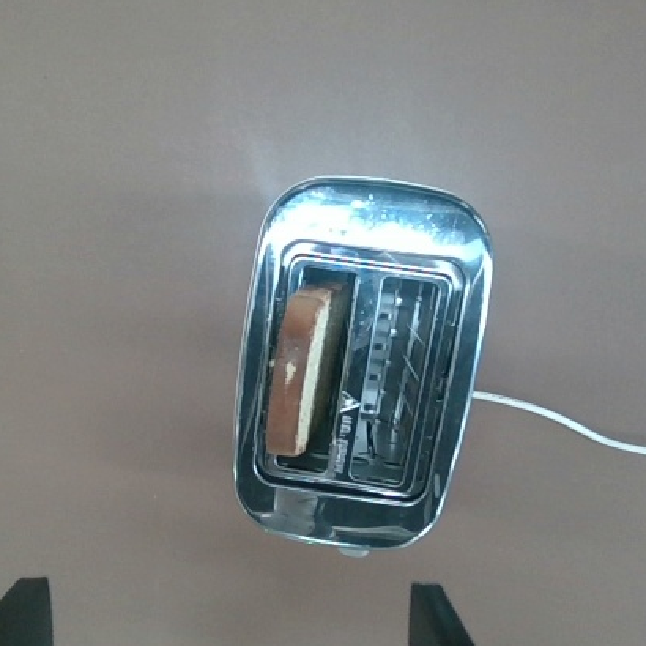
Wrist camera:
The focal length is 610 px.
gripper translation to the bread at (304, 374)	Right: 1.1 inches, up: 1.5 inches, forward: 7.7 inches
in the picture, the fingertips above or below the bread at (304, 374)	Below
